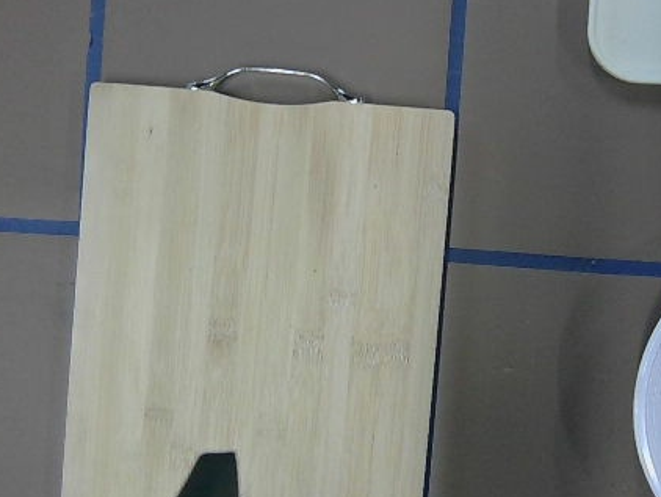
Input: What distance is pixel [608, 13] from the camera at (mm)? Digits only.
Output: 459
Input: How far apart, point to point, are pixel [315, 190] and pixel [168, 88] (mm)? Digits only.
Output: 119
Input: How far is it from pixel [411, 41] over to pixel [611, 458] (mm)? Digits only.
Output: 310
Input: Along the viewing direction, how far away is pixel [611, 458] (mm)? Digits only.
Output: 479
Input: depth of pixel [411, 41]
I need it in mm. Digits only.
Output: 478
Input: I'd like the distance from the camera to pixel [251, 284]. I need it in mm. Digits only.
Output: 488
Input: pixel [72, 212] further than 230mm from cam
Output: Yes
Input: What's the depth of pixel [315, 190] in this frame (mm)? Digits only.
Output: 479
